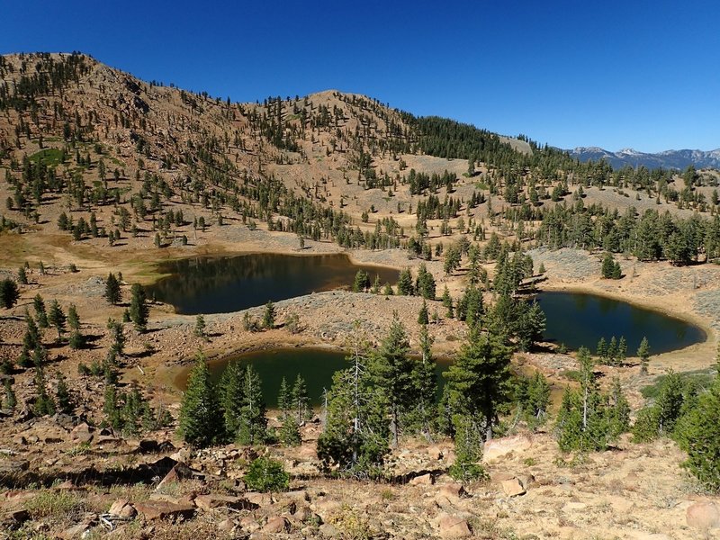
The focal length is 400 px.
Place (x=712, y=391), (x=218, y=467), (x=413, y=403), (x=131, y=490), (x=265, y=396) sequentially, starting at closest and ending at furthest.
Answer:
(x=131, y=490), (x=712, y=391), (x=218, y=467), (x=413, y=403), (x=265, y=396)

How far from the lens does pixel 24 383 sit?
56156 mm

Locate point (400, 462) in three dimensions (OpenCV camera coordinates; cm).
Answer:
(300, 1410, 2930)

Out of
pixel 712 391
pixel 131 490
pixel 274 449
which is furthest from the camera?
pixel 274 449

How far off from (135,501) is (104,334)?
245 ft

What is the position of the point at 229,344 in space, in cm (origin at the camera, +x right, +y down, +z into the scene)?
(-2492, 1413, 7600)

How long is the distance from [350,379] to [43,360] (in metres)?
63.4

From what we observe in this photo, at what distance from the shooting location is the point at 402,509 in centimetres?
1678

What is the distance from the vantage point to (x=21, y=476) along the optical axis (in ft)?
50.0

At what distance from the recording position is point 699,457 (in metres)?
17.8

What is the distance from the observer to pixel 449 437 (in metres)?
39.3

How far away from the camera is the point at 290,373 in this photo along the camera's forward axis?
220ft

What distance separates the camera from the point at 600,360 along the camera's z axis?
223 feet

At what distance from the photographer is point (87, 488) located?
14.4 meters

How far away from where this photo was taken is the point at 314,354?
73.7 meters

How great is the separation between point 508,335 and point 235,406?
51.0m

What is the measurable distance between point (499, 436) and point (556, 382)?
29095mm

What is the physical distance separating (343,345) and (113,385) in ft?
122

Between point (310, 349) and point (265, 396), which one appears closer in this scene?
point (265, 396)

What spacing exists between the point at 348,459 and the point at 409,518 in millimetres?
9403

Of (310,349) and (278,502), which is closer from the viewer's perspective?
(278,502)

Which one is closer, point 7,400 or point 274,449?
point 274,449

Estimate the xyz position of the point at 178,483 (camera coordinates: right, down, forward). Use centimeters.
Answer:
(-728, 858, 1603)
